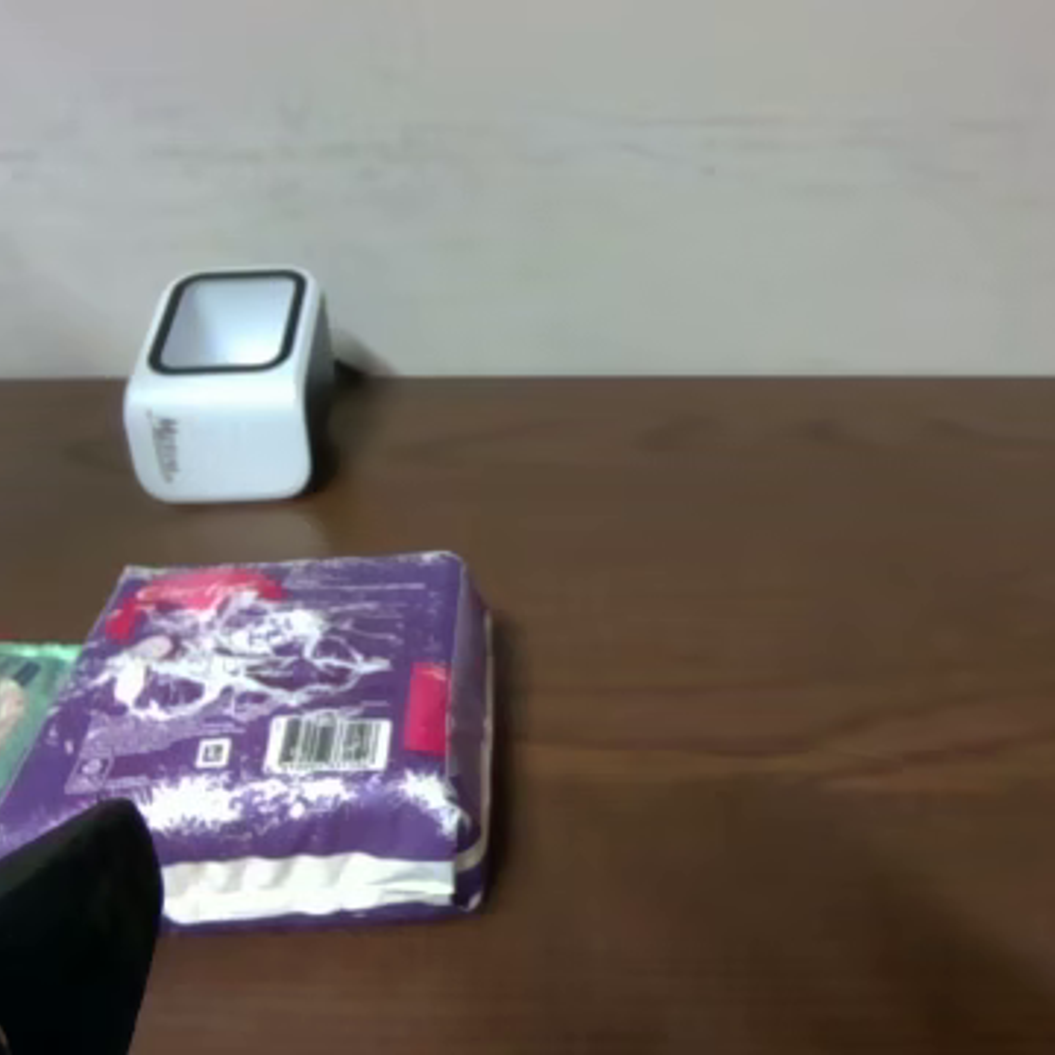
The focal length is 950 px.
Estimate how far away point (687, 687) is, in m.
0.36
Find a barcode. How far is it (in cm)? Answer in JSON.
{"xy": [317, 742], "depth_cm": 25.5}
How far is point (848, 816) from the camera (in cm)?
30.2
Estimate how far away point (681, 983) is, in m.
0.26
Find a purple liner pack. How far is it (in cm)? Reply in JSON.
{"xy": [274, 707], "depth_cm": 26.4}
